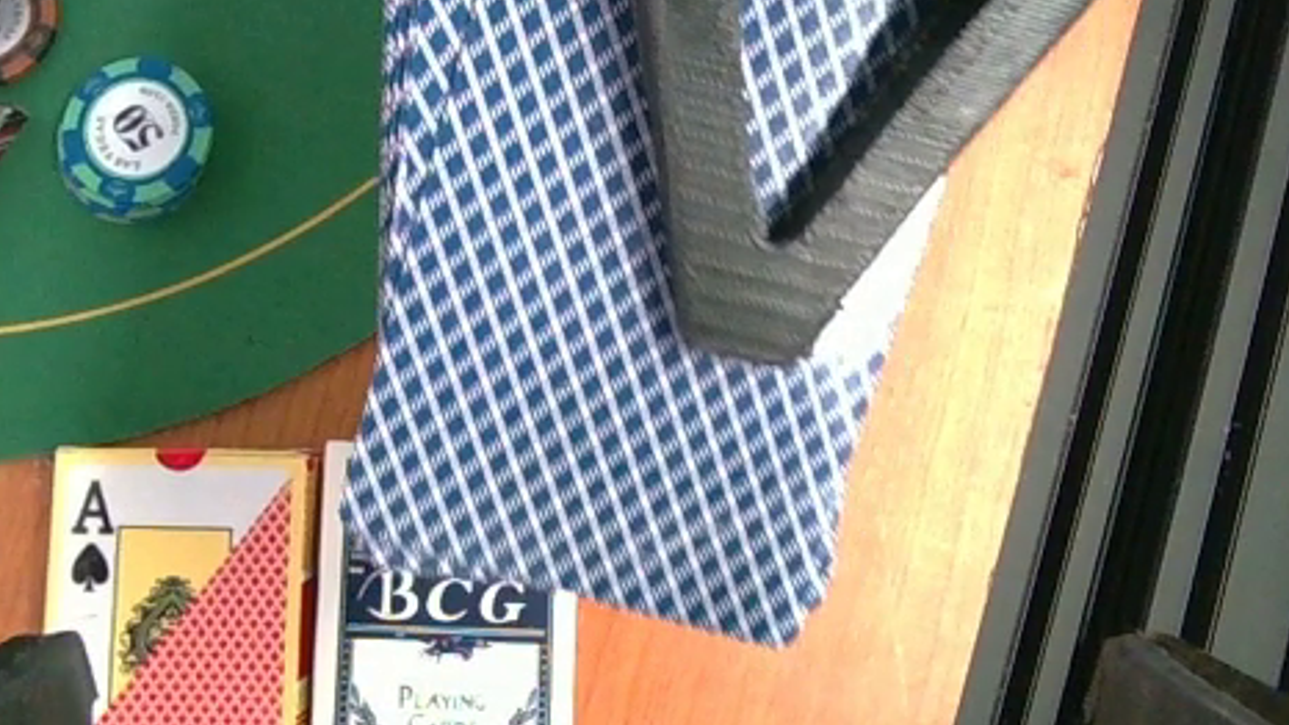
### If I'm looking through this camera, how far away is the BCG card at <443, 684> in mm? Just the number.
266

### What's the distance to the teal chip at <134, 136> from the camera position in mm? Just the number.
288

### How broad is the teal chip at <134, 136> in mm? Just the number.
42

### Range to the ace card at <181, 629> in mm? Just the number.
268

